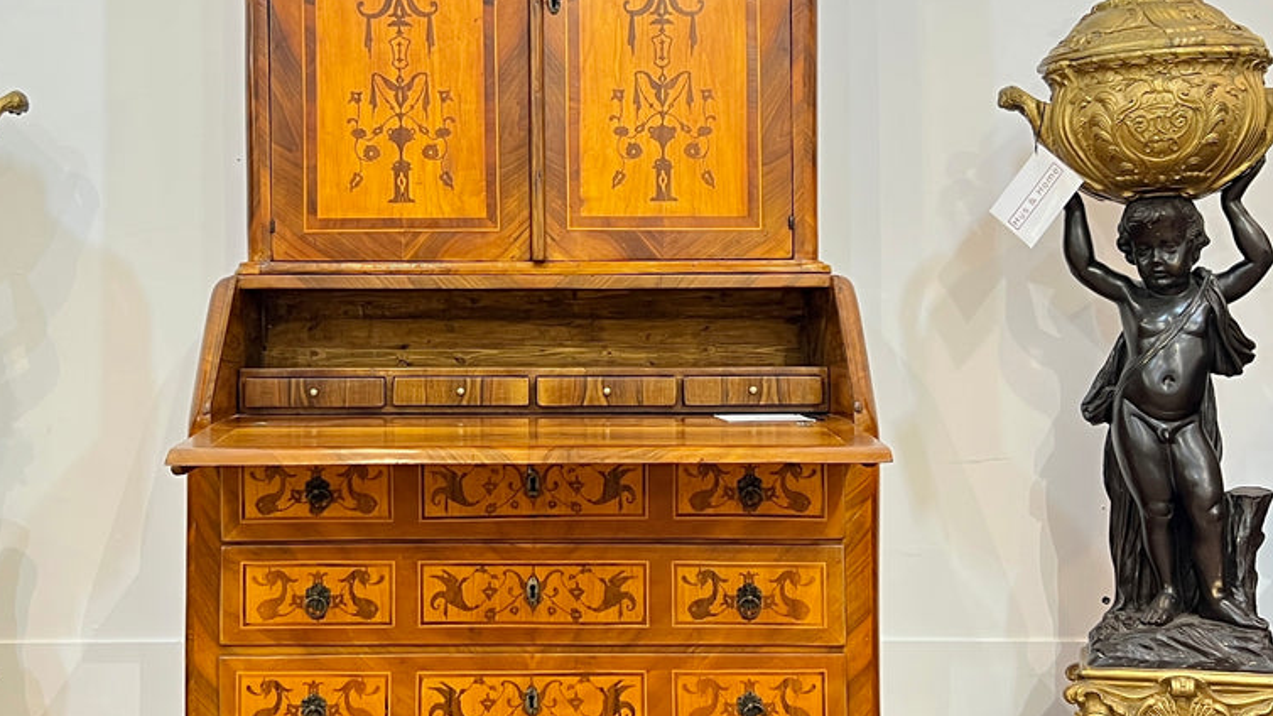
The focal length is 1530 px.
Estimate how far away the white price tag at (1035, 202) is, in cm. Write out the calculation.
Edges: (1060, 160), (1010, 231)
True size ≈ 17.6 cm
Size in pixels = √((1060 − 1010)² + (231 − 160)²) = 87 px
Depth = focal length × true size ÷ size in pixels = 1530 × 17.6 ÷ 87 = 309.5 cm
